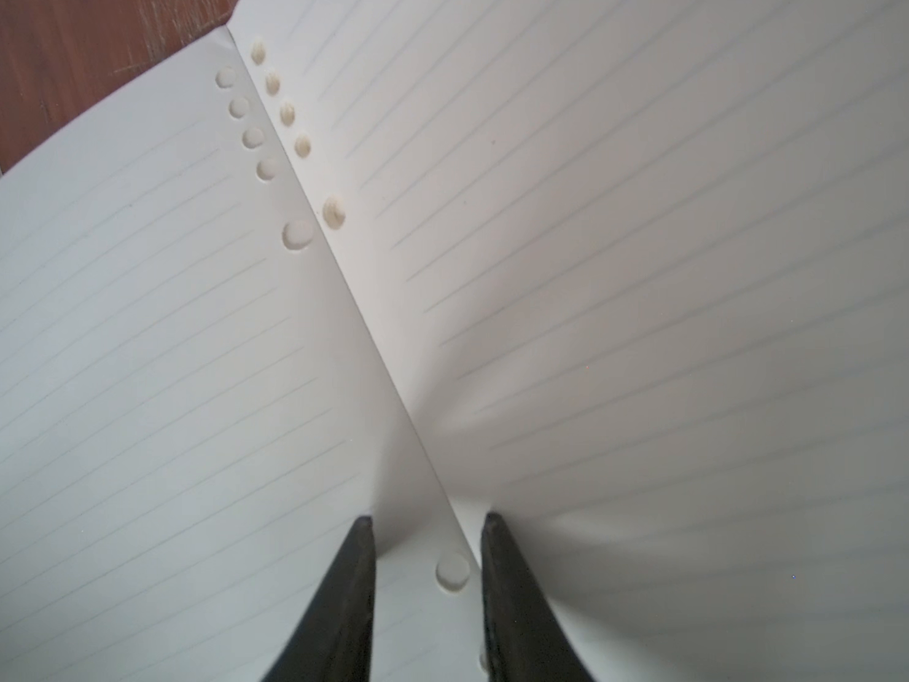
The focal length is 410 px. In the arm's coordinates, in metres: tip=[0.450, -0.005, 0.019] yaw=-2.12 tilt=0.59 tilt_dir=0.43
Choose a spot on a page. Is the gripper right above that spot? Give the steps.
Page: at (162, 427)
Where the gripper would land: (451, 529)
Error right in the image ≈ -0.079 m
Error up in the image ≈ 0.015 m
Image right, in the arm's axes = (cos(yaw), sin(yaw)) = (cos(-2.12), sin(-2.12)) = (-0.522, -0.853)
Image up, in the arm's axes = (-sin(yaw), cos(yaw)) = (0.853, -0.522)
Move = error right × image right + error up × image up = -0.079 × (-0.522, -0.853) + 0.015 × (0.853, -0.522) = (0.054, 0.060) m
New position = tip + move = (0.450, -0.005) + (0.054, 0.060) = (0.504, 0.055) m
Distance to move = √(0.054² + 0.060²) = 0.081 m
Lined up (within 0.02 m)? 0.081 ≥ 0.02, so no
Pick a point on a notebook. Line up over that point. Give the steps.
Notebook: at (572, 238)
Where the gripper would land: (451, 529)
Error right in the image ≈ 0.025 m
Error up in the image ≈ 0.065 m
Image right, in the arm's axes = (cos(yaw), sin(yaw)) = (cos(-2.12), sin(-2.12)) = (-0.522, -0.853)
Image up, in the arm's axes = (-sin(yaw), cos(yaw)) = (0.853, -0.522)
Move = error right × image right + error up × image up = 0.025 × (-0.522, -0.853) + 0.065 × (0.853, -0.522) = (0.042, -0.055) m
New position = tip + move = (0.450, -0.005) + (0.042, -0.055) = (0.492, -0.060) m
Distance to move = √(0.042² + (-0.055)²) = 0.069 m
Already lined up (within 0.02 m)? 0.069 ≥ 0.02, so no
